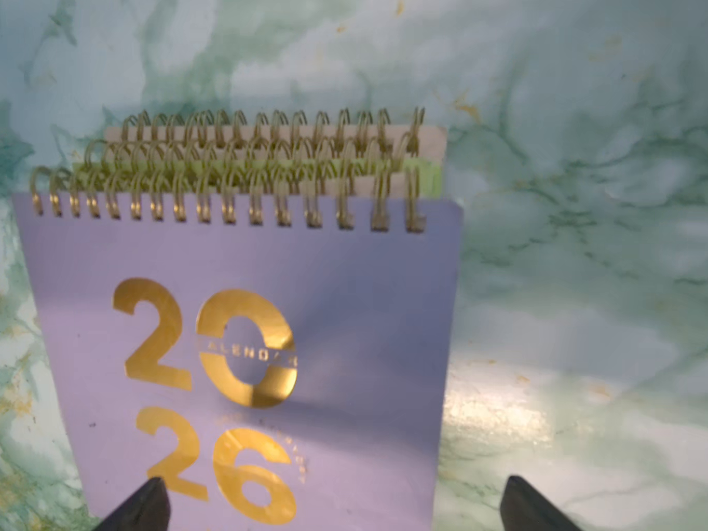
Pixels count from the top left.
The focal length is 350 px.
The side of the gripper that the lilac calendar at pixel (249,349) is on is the left.
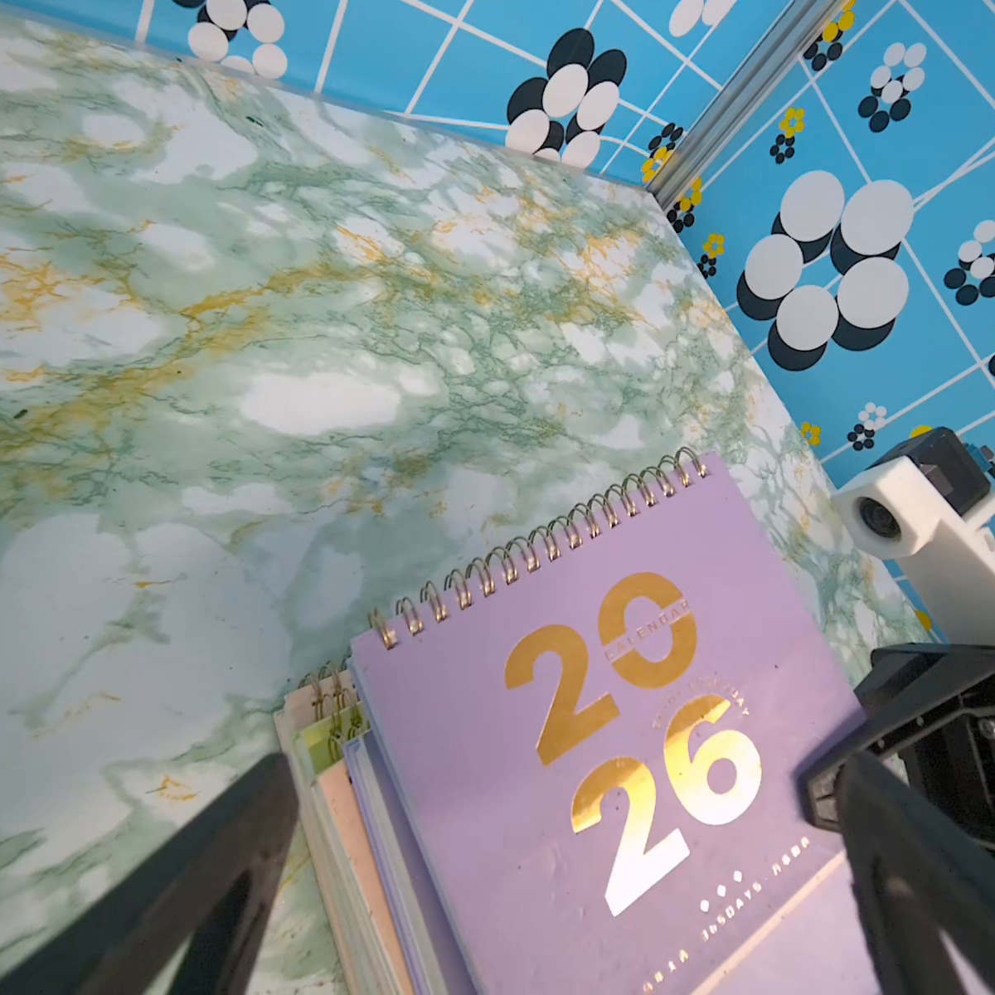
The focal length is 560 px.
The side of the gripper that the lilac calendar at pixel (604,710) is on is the right.
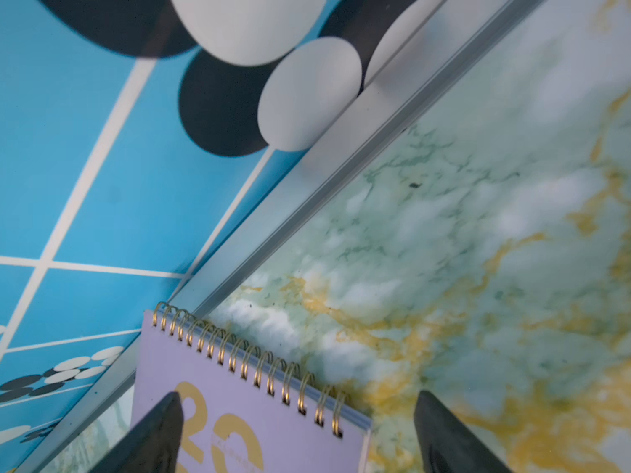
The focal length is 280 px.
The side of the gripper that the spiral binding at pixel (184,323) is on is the left.
